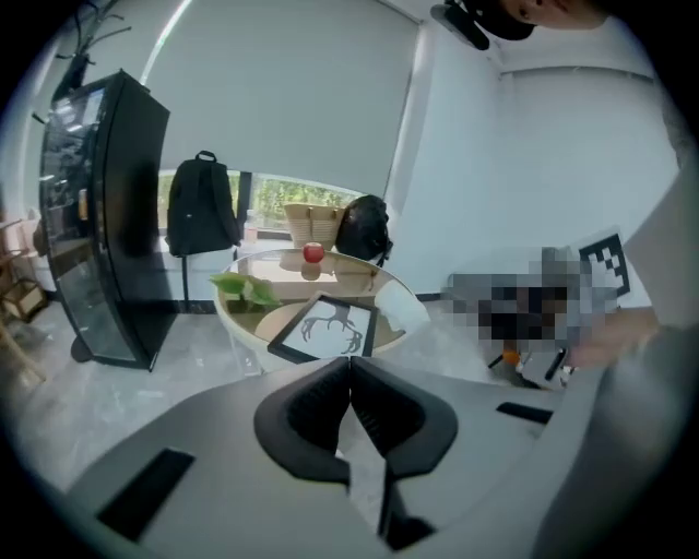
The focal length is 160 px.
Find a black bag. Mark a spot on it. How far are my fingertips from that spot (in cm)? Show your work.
Where the fingertips would meet: at (360, 352), depth ≈ 11.0 cm
Black bag: at (366, 229), depth ≈ 88.0 cm
Ahead = object depth - fingertip depth = 88.0 - 11.0 = 77.0 cm
Right of the fingertips ≈ 8.5 cm
Down from the fingertips ≈ -30.6 cm
Distance = √(ahead² + right² + down²) = √(77.0² + 8.5² + (-30.6)²) = 83.3 cm
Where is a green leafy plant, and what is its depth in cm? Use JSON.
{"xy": [246, 289], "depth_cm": 34.2}
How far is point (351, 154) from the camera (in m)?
0.930
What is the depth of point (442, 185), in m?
1.027
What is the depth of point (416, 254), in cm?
122.4
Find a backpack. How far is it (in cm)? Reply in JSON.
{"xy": [203, 201], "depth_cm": 60.9}
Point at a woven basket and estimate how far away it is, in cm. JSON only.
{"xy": [310, 217], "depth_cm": 86.5}
